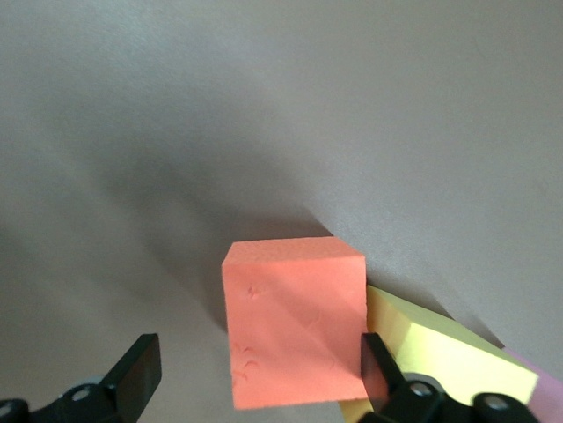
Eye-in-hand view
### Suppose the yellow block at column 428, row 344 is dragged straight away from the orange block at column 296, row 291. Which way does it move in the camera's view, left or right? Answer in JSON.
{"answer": "right"}

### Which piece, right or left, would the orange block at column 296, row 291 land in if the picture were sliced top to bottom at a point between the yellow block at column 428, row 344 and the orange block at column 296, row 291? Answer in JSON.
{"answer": "left"}

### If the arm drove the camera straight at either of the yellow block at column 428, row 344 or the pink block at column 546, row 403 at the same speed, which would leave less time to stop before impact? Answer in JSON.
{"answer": "the yellow block"}

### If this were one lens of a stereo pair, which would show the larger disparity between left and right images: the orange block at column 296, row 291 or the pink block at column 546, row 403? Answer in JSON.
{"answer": "the orange block"}

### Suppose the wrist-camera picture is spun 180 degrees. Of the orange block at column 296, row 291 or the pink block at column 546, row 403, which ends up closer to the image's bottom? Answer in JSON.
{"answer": "the orange block"}

